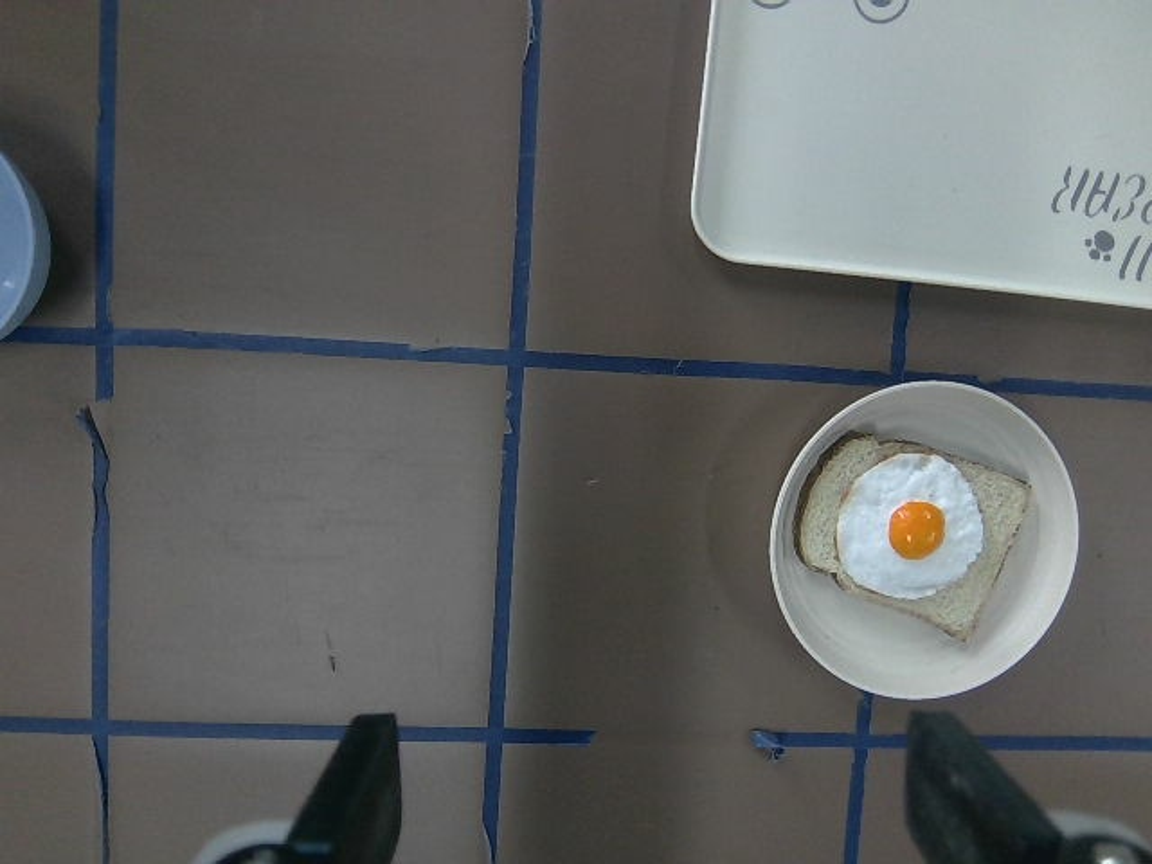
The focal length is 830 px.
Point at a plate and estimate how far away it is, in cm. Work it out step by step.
Position in the image: (882, 648)
Endpoints: (923, 382), (923, 697)
Size in the image = 697 - 382 = 315 px
Physical size: about 20.0 cm
Depth = focal length * physical size / size in the image = 830 * 20.0 / 315 = 52.7 cm
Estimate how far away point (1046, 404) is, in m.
0.541
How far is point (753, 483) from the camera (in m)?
0.529
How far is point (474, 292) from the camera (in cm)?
50.4
